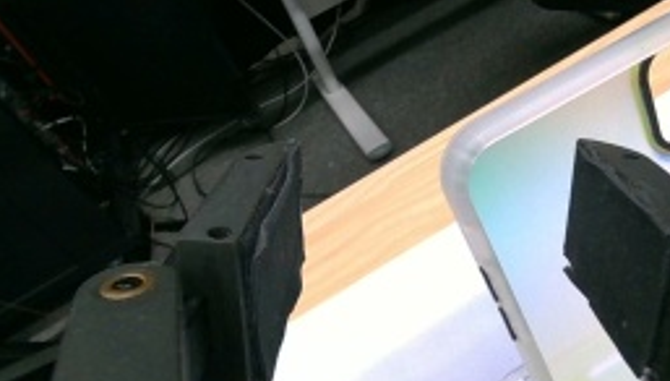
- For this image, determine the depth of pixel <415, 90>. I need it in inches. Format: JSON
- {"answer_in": 60.8}
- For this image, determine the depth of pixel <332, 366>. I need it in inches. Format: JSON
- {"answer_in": 10.3}
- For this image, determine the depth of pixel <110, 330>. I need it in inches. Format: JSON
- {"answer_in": 2.6}
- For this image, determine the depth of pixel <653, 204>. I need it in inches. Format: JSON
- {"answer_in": 3.1}
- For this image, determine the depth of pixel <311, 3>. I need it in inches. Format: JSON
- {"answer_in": 60.0}
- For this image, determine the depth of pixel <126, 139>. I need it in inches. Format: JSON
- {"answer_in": 72.0}
